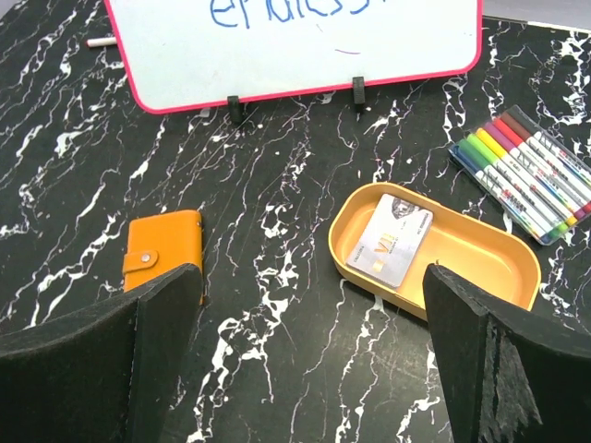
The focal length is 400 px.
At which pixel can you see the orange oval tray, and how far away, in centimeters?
(477, 256), 38.2 centimeters

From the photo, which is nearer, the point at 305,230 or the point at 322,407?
the point at 322,407

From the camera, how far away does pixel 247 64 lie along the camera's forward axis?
1.574 feet

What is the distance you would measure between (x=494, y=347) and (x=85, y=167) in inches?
21.37

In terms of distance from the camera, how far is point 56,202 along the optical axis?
50.5 centimetres

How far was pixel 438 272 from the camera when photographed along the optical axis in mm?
126

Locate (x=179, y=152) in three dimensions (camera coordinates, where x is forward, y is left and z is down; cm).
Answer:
(50.9, 14.2, -8.5)

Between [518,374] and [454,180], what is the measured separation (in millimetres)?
390

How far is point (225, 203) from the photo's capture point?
18.33 inches

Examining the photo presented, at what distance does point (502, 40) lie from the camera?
0.507 metres

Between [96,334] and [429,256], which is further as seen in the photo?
[429,256]

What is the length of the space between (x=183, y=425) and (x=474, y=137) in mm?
417

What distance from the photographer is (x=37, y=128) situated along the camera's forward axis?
0.566 meters

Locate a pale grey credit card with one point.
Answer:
(391,240)

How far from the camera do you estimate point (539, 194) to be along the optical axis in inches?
15.46

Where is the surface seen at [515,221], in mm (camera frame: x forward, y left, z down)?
(389, -225, -1)

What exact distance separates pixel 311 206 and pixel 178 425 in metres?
0.250

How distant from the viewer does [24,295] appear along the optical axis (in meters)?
0.456
